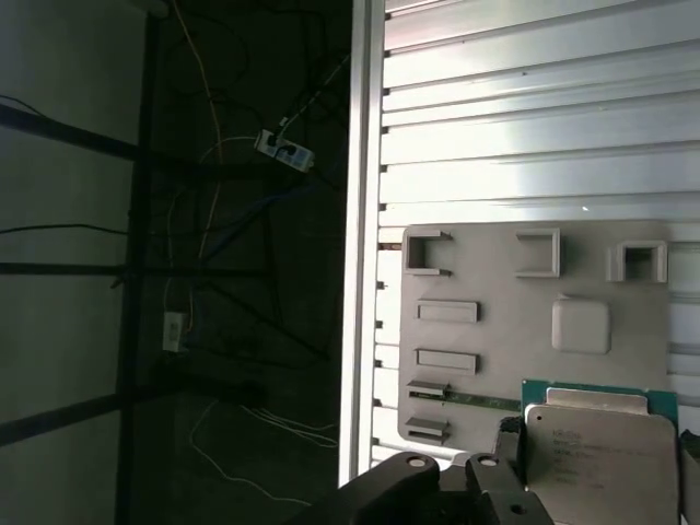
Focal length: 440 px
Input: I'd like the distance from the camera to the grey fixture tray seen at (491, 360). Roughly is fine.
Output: 32 cm
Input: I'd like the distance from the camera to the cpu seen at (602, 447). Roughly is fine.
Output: 14 cm
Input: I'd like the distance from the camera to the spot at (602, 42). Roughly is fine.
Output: 31 cm
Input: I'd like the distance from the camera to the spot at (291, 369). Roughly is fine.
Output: 126 cm
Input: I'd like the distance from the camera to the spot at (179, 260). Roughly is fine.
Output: 142 cm
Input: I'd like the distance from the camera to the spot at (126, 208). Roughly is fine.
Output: 148 cm
